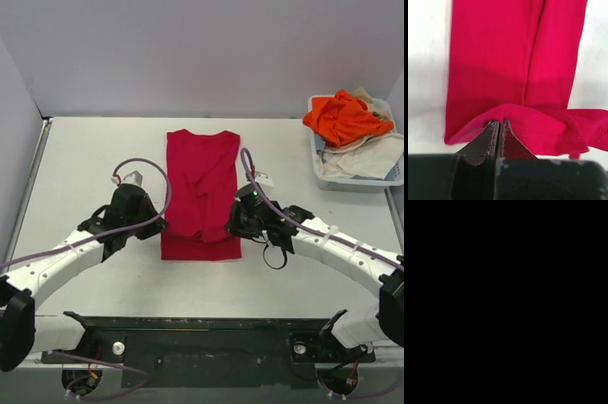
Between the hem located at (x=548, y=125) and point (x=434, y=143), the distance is 13.8 centimeters.
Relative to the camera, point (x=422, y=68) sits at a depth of 19.3 centimeters.
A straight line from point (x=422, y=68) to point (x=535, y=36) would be 16.3 centimeters long.
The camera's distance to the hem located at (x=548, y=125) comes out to 20.5 centimeters.
